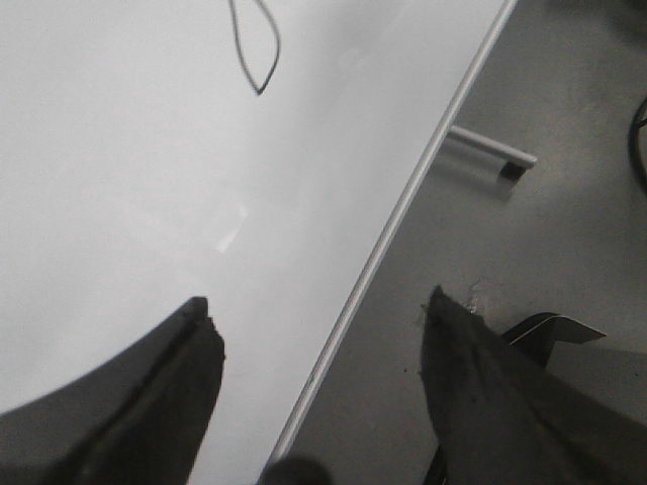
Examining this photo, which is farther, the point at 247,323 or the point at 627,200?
the point at 627,200

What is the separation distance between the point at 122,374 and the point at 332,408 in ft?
3.573

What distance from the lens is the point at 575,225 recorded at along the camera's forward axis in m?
1.199

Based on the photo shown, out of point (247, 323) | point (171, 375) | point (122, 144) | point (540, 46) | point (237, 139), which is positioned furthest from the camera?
point (540, 46)

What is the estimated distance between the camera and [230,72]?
32.5 cm

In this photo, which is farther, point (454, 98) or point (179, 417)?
point (454, 98)

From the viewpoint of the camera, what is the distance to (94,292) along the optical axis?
11.19 inches

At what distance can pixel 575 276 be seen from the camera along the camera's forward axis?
3.795 feet

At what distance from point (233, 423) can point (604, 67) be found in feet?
4.573

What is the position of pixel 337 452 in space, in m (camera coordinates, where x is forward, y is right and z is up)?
(1.061, 0.027, -0.494)

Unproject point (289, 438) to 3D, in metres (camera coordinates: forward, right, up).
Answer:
(0.415, -0.029, -0.182)

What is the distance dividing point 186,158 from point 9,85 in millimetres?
101

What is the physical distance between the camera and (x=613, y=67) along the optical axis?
134.5 centimetres

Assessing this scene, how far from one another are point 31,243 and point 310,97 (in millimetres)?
212

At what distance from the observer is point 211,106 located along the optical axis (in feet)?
1.050

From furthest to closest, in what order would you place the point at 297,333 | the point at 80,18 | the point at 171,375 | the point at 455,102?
the point at 455,102, the point at 297,333, the point at 80,18, the point at 171,375

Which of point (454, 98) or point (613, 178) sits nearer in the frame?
point (454, 98)

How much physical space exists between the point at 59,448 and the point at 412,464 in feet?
3.646

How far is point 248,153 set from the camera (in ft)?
1.133

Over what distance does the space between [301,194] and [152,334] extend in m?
0.295

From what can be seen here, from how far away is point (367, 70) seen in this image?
1.356 ft

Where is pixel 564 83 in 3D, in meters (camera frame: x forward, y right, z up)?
(1.337, 0.643, 0.366)

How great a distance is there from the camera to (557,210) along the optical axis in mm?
1216
